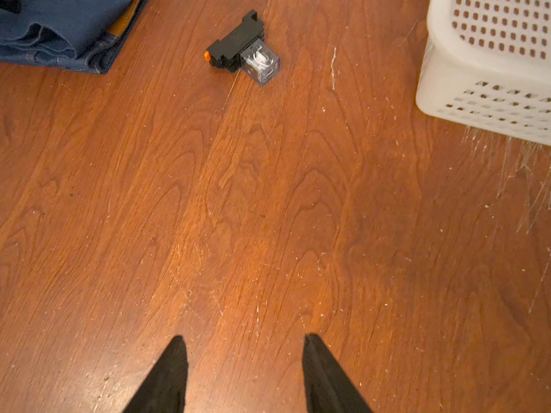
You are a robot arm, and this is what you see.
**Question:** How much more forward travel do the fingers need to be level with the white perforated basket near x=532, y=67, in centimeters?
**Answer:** Approximately 11.5 cm.

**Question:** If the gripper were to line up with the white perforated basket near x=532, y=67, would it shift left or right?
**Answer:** Looks like right.

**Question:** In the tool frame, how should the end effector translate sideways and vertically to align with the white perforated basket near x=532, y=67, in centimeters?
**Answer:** It's 17.7 cm right and 8.0 cm up.

